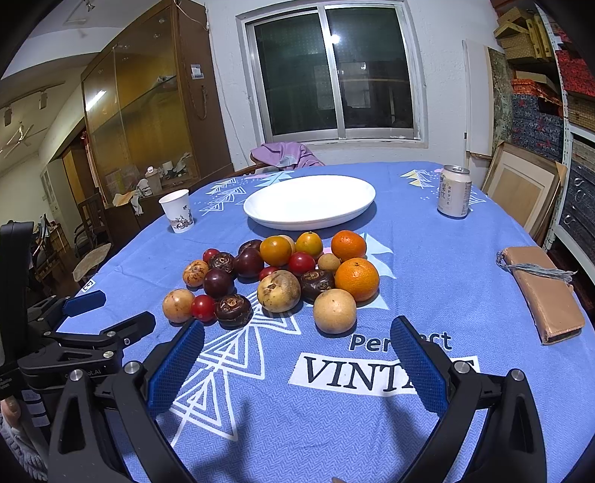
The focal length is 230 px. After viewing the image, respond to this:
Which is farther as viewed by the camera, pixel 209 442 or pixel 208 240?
pixel 208 240

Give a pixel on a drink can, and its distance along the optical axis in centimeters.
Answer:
(453, 191), 33.7 centimeters

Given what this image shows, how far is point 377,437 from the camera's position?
11.0 centimetres

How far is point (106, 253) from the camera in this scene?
131.7 cm

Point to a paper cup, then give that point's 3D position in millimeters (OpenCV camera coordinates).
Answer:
[177, 211], at (-259, -69, 451)

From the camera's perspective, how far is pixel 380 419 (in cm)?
12.2

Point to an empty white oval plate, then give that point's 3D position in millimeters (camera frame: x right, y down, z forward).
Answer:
(310, 200), at (27, -87, 489)

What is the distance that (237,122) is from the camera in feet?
4.779

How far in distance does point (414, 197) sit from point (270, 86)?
149.2 centimetres

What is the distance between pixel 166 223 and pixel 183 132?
0.927 m

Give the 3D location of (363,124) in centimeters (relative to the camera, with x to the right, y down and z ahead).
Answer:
(45.1, -81.3, 141.3)

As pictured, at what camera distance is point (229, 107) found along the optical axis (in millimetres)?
1400

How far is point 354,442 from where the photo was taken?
11.0 cm

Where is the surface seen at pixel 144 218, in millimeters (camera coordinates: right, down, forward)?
(-1045, -171, 1333)

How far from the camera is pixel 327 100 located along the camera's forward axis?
1384mm

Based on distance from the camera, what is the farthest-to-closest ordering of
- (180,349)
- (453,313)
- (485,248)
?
(485,248)
(453,313)
(180,349)

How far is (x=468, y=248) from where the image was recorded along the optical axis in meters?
0.277

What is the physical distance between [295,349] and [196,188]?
124.8cm

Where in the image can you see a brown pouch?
(544, 291)

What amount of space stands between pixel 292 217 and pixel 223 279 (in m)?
0.207

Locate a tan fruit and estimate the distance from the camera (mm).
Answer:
(335, 311), 196 mm

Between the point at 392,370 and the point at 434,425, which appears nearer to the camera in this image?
the point at 434,425
